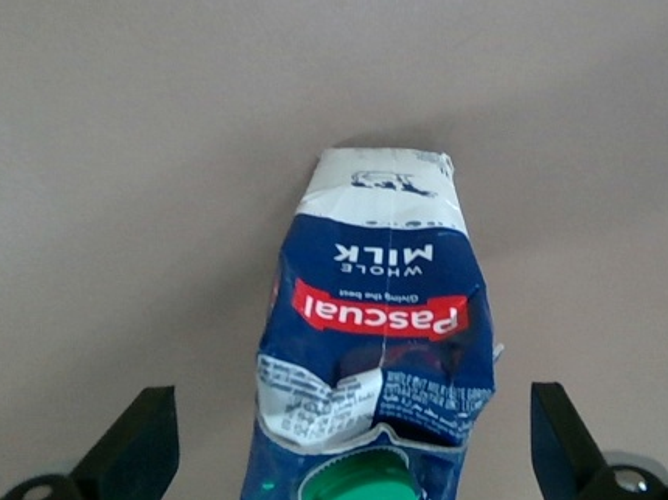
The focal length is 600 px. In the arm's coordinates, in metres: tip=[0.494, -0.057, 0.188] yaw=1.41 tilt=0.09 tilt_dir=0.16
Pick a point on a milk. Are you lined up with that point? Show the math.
Milk: pixel (375, 345)
Going straight down, the gripper lands at: (353, 395)
Offset right in the image ≈ 0.005 m
Offset up in the image ≈ 0.010 m
Image right, in the arm's axes = (cos(yaw), sin(yaw)) = (cos(1.41), sin(1.41)) = (0.160, 0.987)
Image up, in the arm's axes = (-sin(yaw), cos(yaw)) = (-0.987, 0.160)
Move = offset right * image right + offset up * image up = 0.005 * (0.160, 0.987) + 0.010 * (-0.987, 0.160) = (-0.009, 0.007) m
New position = tip + move = (0.494, -0.057) + (-0.009, 0.007) = (0.485, -0.050) m
Distance to move = sqrt((-0.009)^2 + 0.007^2) = 0.011 m
Lined up (within 0.02 m)? 0.011 < 0.02, so yes
